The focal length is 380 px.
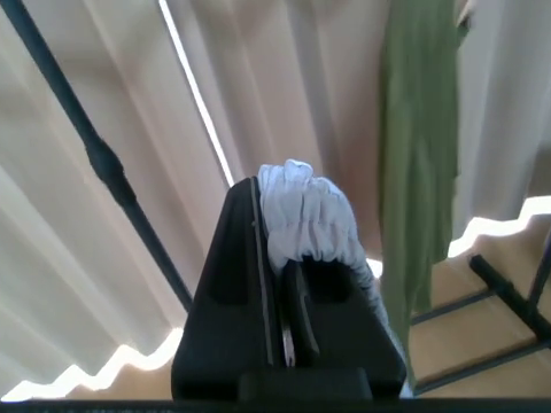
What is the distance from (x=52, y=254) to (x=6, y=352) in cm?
38.9

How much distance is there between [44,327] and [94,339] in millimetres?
126

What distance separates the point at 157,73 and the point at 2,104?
0.772 feet

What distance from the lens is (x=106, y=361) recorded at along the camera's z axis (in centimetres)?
97.7

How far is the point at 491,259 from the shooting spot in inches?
41.48

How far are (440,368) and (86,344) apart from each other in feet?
2.848

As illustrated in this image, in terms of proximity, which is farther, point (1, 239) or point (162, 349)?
point (162, 349)

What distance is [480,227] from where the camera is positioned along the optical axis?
1.066 meters

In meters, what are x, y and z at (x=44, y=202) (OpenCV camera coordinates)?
(-0.418, -0.008, 0.632)

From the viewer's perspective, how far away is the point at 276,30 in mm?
602

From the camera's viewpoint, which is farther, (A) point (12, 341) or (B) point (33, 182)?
(A) point (12, 341)

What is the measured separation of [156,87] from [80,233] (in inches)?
12.83

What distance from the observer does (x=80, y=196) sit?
0.641m

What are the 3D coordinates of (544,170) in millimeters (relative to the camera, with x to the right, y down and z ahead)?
(675, -92, 1009)

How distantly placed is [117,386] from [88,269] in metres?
0.441

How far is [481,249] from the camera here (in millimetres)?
1075

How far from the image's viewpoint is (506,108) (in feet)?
2.800

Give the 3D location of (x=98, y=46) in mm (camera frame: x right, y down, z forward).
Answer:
(-260, -236, 521)

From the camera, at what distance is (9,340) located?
0.828m

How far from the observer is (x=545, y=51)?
0.799 meters

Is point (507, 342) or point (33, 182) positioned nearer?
point (33, 182)
